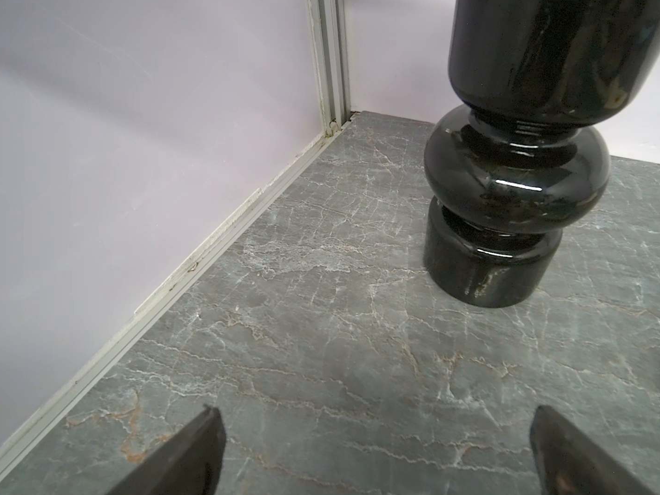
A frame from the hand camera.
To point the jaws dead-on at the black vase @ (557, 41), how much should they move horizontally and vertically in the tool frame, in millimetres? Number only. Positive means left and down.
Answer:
-69, -99
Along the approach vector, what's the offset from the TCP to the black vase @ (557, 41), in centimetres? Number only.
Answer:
7.2
